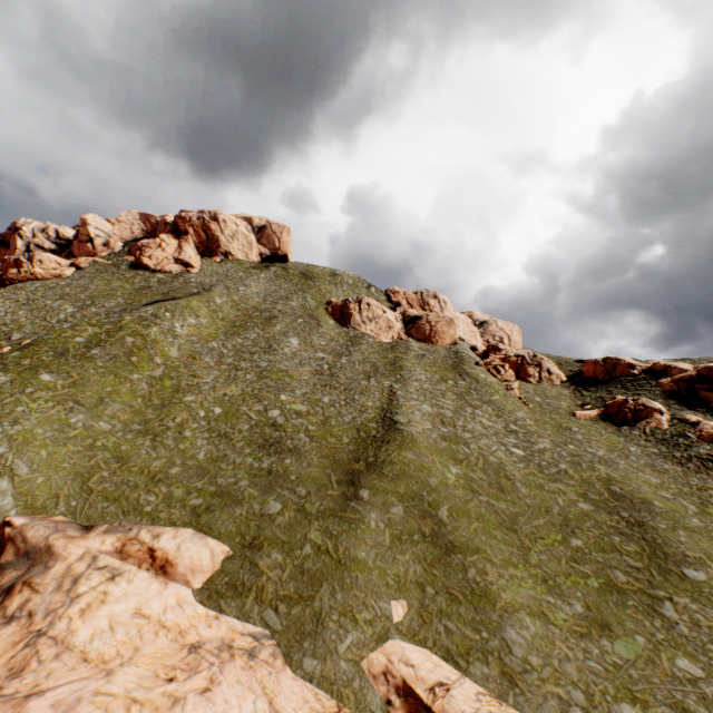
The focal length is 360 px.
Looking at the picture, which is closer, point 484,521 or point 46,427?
point 484,521

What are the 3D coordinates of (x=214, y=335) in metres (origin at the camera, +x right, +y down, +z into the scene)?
(-19.60, -2.84, 49.19)

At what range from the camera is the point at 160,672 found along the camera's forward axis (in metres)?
12.5

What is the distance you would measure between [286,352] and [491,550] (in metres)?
35.0

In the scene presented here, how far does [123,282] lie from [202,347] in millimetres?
31913

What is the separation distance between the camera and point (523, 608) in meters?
19.2

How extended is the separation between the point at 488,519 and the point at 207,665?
19.4 metres

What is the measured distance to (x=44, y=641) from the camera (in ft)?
44.3

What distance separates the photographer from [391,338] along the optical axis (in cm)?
6125

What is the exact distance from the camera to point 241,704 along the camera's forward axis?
37.7ft

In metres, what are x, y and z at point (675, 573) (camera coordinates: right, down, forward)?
(19.61, 13.31, 21.91)

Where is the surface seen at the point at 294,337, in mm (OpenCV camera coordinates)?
(-9425, -2972, 54344)

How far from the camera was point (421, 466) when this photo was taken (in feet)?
96.7

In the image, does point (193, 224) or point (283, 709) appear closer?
point (283, 709)

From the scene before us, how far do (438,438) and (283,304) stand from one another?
41863mm

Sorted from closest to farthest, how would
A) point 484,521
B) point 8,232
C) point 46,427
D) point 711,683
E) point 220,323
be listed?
point 711,683 < point 484,521 < point 46,427 < point 220,323 < point 8,232

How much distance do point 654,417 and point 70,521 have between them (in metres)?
55.2

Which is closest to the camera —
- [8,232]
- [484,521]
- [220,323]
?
[484,521]

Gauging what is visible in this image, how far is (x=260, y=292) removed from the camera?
69.1 metres

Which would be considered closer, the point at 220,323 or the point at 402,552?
the point at 402,552

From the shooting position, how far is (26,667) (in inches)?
492

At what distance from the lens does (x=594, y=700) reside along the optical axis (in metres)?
15.4

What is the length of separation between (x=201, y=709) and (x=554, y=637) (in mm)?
16708
